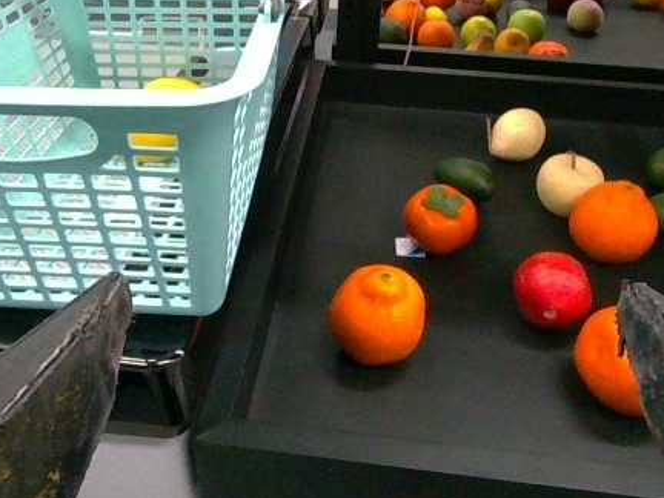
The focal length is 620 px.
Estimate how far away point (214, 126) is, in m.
0.31
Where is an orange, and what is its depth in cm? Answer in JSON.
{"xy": [377, 315], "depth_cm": 53.3}
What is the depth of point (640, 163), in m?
0.86
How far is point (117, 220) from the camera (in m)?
0.35
